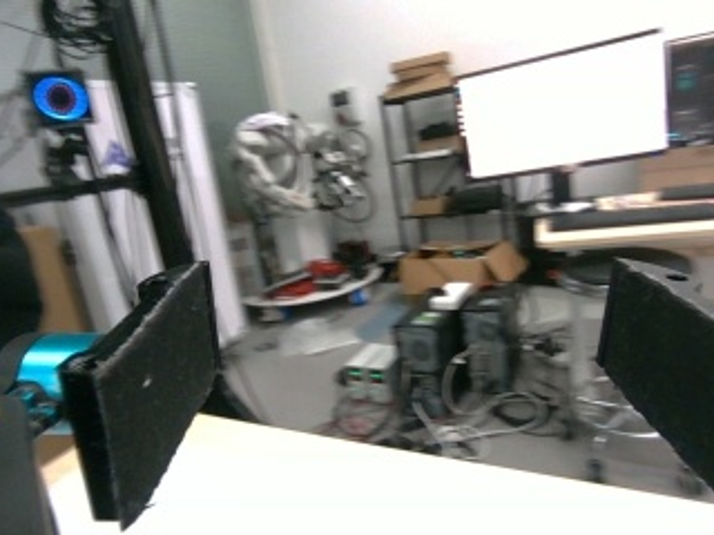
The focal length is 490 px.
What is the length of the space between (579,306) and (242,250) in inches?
83.58

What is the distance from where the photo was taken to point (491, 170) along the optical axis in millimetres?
1698

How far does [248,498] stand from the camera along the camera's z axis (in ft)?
1.65

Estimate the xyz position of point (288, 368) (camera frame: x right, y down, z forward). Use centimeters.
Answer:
(-33.2, 49.4, 235.8)

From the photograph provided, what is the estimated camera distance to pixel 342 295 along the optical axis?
322.9cm

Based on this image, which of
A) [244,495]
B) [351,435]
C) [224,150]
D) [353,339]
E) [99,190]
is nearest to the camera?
[244,495]

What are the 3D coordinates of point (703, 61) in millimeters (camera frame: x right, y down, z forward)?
(1065, -634, 1479)

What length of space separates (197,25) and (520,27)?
81.16 inches

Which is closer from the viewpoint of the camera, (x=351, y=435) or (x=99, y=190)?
(x=99, y=190)

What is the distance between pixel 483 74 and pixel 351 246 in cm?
201.9

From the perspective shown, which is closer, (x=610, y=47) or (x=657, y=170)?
(x=610, y=47)

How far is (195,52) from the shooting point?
10.237ft

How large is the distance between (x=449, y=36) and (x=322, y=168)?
119.6cm

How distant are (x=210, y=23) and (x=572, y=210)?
9.204ft

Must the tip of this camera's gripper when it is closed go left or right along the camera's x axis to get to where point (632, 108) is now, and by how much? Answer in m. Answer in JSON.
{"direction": "right", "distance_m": 0.814}

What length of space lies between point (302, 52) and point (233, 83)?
629 mm

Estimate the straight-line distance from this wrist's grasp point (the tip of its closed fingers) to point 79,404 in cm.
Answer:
6.8

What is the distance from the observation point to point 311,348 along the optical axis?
252.9 cm

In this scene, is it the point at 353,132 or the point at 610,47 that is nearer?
the point at 610,47

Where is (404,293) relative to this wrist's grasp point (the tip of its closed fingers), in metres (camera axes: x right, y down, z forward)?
(0.292, 0.153, 2.940)

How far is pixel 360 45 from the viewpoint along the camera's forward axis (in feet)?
11.38

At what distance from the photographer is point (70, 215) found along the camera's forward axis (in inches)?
73.36

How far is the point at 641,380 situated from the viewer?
0.295ft

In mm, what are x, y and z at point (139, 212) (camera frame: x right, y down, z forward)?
(-685, -172, 1519)

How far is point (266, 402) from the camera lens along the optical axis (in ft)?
6.86

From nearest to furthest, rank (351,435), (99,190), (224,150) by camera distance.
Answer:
1. (99,190)
2. (351,435)
3. (224,150)

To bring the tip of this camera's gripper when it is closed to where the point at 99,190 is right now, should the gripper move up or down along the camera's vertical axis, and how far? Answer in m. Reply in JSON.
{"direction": "up", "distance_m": 0.212}
